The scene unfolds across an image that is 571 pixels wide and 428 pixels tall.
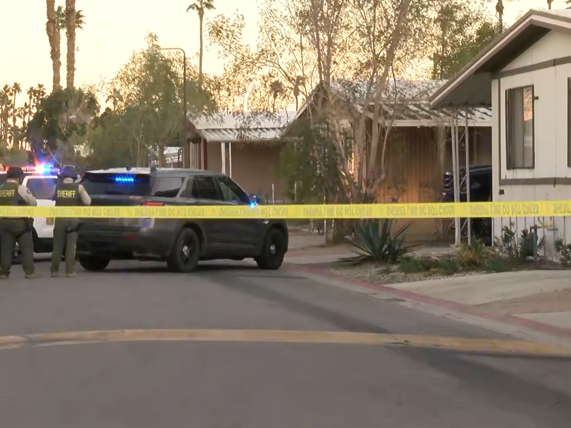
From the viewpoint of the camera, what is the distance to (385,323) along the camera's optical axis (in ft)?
31.5

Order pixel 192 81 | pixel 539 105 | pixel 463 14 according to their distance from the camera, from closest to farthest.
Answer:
pixel 539 105
pixel 463 14
pixel 192 81

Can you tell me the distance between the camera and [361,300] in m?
13.1

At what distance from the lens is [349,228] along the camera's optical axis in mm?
24500

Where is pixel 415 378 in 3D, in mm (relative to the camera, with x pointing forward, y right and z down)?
(4768, 581, 738)

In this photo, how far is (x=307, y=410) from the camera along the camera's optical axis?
5142mm

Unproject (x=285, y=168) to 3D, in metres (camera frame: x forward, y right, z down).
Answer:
(29.68, 0.01, -1.29)

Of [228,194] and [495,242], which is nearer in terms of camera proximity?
[495,242]

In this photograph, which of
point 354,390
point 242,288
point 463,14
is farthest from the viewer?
point 463,14

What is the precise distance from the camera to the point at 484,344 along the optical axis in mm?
3929

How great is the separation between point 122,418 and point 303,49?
1910cm

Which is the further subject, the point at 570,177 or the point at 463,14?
the point at 463,14

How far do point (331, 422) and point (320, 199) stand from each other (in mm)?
21130

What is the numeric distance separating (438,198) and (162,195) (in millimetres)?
14225

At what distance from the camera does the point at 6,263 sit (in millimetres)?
16624

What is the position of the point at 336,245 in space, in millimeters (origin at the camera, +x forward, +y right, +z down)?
(24869, 1185, 748)

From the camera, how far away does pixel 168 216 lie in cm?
845

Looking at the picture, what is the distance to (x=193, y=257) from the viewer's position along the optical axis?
1714cm

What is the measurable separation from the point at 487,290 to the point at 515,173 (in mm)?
12856

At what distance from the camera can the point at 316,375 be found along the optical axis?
4.95 metres

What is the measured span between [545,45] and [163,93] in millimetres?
45120

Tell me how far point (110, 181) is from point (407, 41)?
28.2 feet
